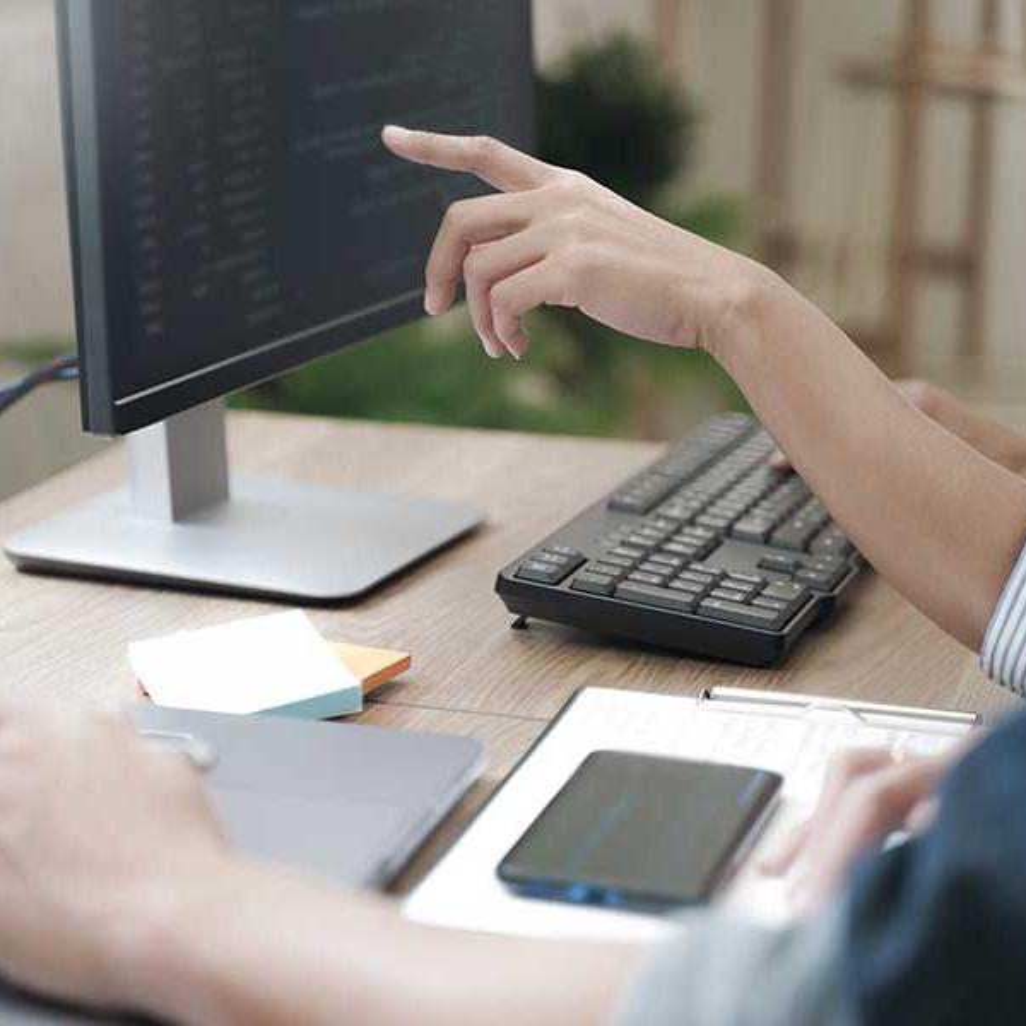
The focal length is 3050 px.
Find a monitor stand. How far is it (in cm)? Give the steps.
Position in the image: (235, 525)
Edges: (16, 536), (474, 525)
Size in pixels = √((474 - 16)² + (536 - 525)²) = 458 px
Actual size ≈ 25.3 cm
Depth = focal length · actual size / size in pixels = 3050 · 25.3 / 458 = 168.5 cm
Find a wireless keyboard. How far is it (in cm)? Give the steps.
Position in the image: (695, 554)
Edges: (496, 585), (842, 534)
Size in pixels = √((842 - 496)² + (585 - 534)²) = 350 px
Actual size ≈ 18.0 cm
Depth = focal length · actual size / size in pixels = 3050 · 18.0 / 350 = 156.9 cm
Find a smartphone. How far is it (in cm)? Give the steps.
Position in the image: (642, 831)
Edges: (498, 869), (778, 794)
Size in pixels = √((778 - 498)² + (869 - 794)²) = 290 px
Actual size ≈ 11.9 cm
Depth = focal length · actual size / size in pixels = 3050 · 11.9 / 290 = 125.2 cm
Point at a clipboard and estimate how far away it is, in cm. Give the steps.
Position in the image: (664, 734)
Edges: (402, 908), (972, 713)
Size in pixels = √((972 - 402)² + (908 - 713)²) = 602 px
Actual size ≈ 26.7 cm
Depth = focal length · actual size / size in pixels = 3050 · 26.7 / 602 = 135.3 cm
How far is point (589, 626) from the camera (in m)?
1.52
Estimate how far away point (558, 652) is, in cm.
152.2
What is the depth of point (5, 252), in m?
2.16
